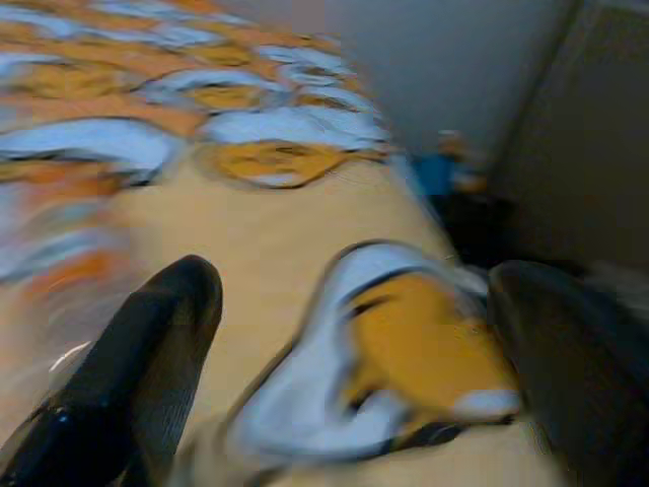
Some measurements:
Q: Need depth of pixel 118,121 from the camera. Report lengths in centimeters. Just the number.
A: 35.8
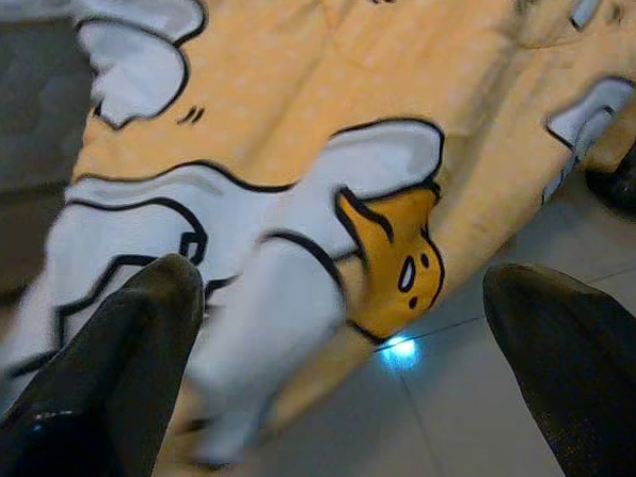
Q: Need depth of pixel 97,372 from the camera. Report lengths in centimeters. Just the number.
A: 6.0
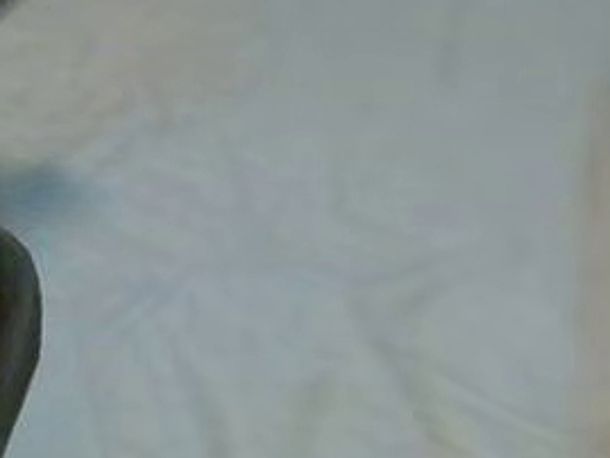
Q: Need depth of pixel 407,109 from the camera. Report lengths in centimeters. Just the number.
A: 50.9
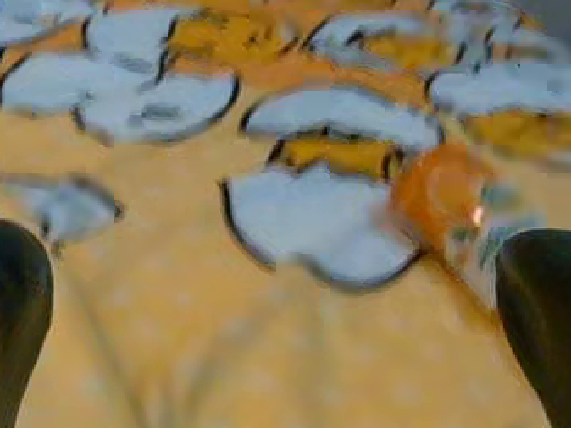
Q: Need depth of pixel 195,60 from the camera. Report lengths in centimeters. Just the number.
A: 52.6
